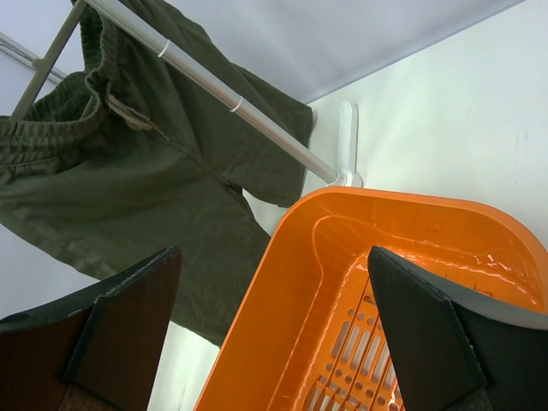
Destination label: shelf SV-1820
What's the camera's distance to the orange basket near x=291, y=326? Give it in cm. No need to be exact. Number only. 44
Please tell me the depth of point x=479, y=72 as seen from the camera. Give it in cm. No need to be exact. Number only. 51
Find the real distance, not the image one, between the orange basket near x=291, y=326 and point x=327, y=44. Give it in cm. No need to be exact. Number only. 54
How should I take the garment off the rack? Grip a fold of the fabric and lift it clear of the bar gently so it doesn't snag.
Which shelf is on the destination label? Shelf SV-1820
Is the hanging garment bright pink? No, it's dark green.
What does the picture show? A dark green garment hangs over a pale rack beside an orange plastic basket with a slotted bottom, with dark gripper fingers at the lower edges.
